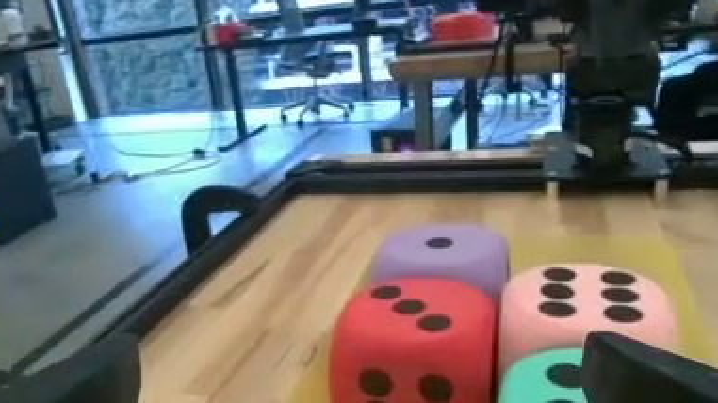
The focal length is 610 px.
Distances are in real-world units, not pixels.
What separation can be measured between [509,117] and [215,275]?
2917mm

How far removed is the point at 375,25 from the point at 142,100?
7.533ft

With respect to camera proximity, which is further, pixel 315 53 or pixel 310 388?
pixel 315 53

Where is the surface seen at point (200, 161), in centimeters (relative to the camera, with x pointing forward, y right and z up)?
(442.4, -115.9, 29.1)

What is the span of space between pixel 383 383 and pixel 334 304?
21.3cm

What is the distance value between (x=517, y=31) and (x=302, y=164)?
122.8 cm

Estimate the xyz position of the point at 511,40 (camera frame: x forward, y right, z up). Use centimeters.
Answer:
(185.9, 44.0, 46.6)

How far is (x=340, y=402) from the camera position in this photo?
0.30 metres

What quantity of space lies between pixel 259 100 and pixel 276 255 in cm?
459.0

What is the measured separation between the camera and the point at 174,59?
5.18 meters

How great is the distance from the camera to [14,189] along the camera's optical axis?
3.40m

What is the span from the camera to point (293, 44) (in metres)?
4.62

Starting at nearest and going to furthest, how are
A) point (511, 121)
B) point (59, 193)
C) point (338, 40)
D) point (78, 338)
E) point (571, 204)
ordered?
point (571, 204) < point (78, 338) < point (511, 121) < point (59, 193) < point (338, 40)

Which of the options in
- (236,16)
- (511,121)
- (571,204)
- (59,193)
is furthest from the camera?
(236,16)

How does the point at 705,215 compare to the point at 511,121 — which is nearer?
the point at 705,215

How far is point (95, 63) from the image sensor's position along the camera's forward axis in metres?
5.38

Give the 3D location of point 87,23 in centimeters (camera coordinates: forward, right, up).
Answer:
(528.2, -236.8, 154.7)

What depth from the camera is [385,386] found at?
288 mm

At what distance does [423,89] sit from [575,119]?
4.458 feet

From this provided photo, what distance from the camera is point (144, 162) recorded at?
14.840 ft

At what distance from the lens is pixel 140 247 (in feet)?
9.99

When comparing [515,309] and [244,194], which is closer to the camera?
[515,309]

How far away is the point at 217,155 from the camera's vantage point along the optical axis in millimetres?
4481
